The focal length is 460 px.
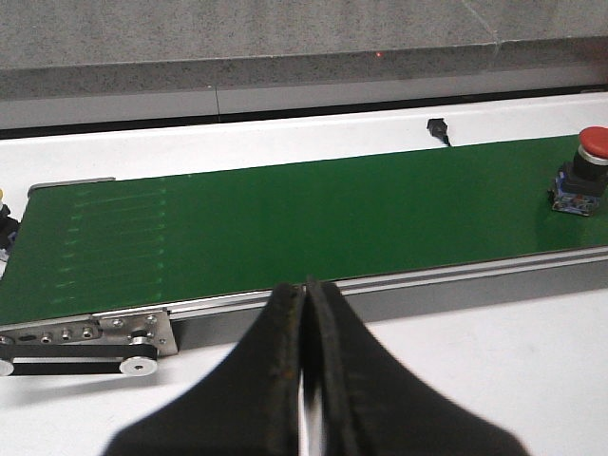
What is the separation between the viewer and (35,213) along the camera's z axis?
0.418 metres

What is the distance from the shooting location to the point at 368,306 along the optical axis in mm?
437

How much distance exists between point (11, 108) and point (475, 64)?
594 mm

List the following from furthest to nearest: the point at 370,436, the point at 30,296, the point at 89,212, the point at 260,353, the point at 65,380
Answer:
1. the point at 89,212
2. the point at 65,380
3. the point at 30,296
4. the point at 260,353
5. the point at 370,436

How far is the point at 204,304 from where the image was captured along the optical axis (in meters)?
0.361

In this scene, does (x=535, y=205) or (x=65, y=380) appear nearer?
(x=65, y=380)

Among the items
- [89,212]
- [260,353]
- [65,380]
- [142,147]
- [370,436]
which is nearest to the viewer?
[370,436]

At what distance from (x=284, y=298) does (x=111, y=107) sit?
570mm

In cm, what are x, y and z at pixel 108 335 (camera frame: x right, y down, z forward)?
(-14.9, 9.8, 35.7)

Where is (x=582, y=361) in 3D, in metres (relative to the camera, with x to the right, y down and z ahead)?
(0.237, 0.132, 0.400)

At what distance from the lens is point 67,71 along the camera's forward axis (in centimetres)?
54.9

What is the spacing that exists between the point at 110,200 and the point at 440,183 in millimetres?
311

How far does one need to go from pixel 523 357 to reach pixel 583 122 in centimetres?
40.4

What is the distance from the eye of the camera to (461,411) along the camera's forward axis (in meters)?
0.065

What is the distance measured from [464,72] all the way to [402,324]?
1.248ft

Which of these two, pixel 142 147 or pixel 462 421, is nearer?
pixel 462 421

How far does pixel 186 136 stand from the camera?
24.08 inches

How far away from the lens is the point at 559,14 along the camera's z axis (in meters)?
0.668

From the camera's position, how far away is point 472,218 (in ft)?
1.379

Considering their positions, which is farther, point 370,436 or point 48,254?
point 48,254

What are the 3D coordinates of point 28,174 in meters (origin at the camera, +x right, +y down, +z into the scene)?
(-0.325, -0.038, 0.553)

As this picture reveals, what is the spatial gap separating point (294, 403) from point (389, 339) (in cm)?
36.3

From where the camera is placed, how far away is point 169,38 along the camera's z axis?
596 millimetres
